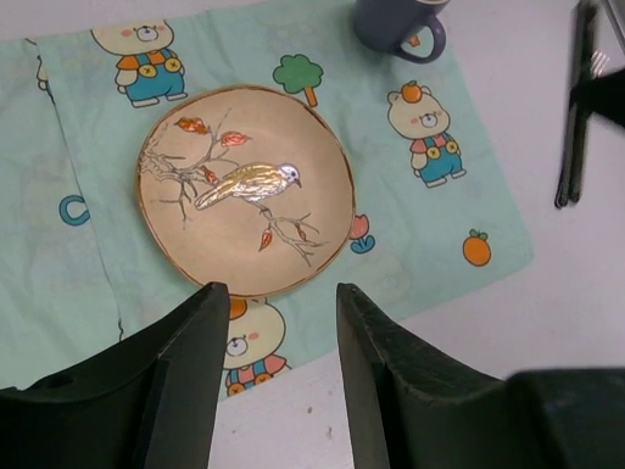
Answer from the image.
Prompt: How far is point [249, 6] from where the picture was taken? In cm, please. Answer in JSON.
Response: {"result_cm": 49}

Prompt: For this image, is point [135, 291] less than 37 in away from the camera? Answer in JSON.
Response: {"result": true}

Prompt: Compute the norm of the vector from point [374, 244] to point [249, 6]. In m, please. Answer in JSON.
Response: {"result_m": 0.28}

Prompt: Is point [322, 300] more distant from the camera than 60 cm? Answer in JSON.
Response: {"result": false}

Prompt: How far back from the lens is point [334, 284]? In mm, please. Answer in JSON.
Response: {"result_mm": 460}

